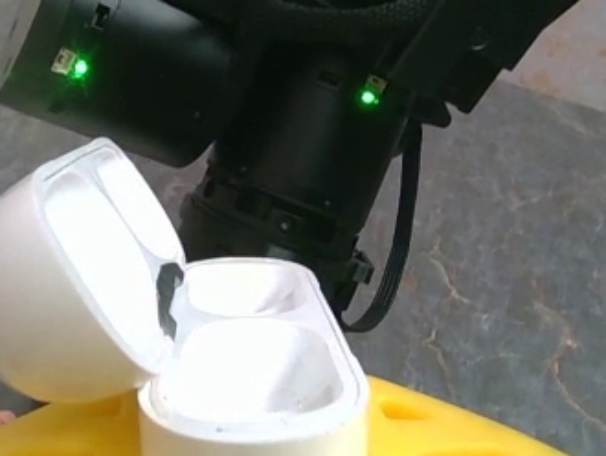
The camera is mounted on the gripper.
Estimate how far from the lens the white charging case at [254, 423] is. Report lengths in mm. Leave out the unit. 61
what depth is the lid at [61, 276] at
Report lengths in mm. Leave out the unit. 55
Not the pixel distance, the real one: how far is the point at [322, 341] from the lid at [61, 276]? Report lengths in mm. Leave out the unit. 26
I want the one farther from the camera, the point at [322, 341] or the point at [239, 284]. point at [239, 284]
